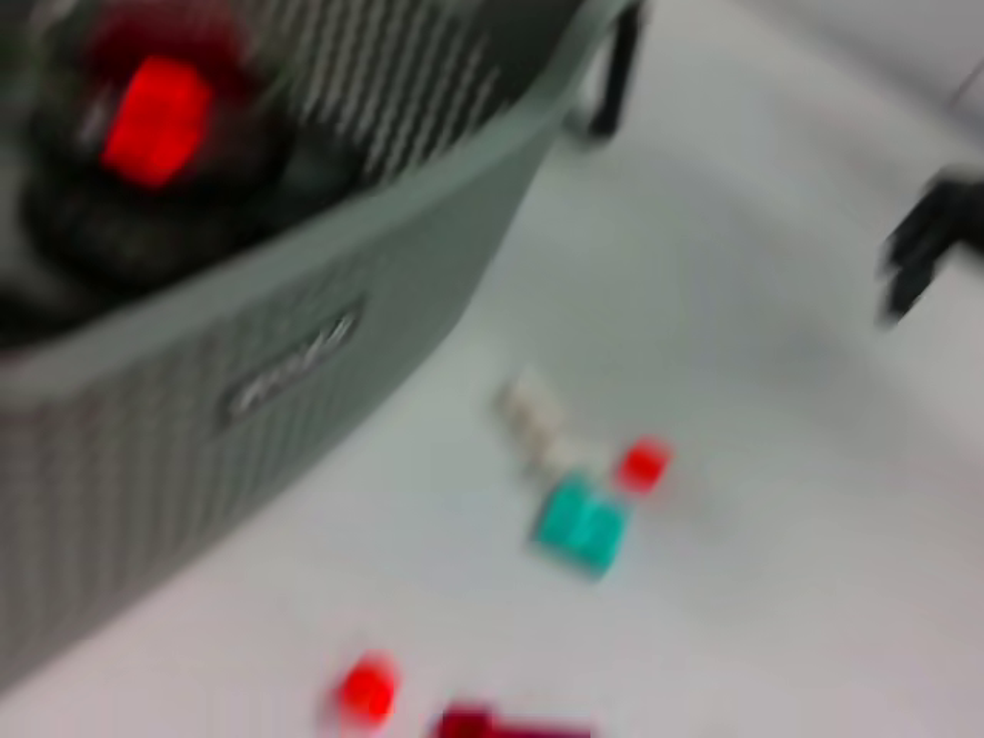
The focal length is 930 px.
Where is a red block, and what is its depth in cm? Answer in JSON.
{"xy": [643, 465], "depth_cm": 41.9}
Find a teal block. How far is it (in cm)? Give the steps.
Pixel: (581, 526)
Endpoints: (546, 503), (620, 540)
Span in pixels = sqrt((620 - 546)**2 + (540 - 503)**2) = 83 px
Physical span ~ 3.3 cm
Distance from the camera = focal length * physical span / span in pixels = 930 * 3.3 / 83 = 37.0 cm
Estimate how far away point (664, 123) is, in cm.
64.9
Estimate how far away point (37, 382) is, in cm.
16.9
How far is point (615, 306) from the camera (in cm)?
49.5
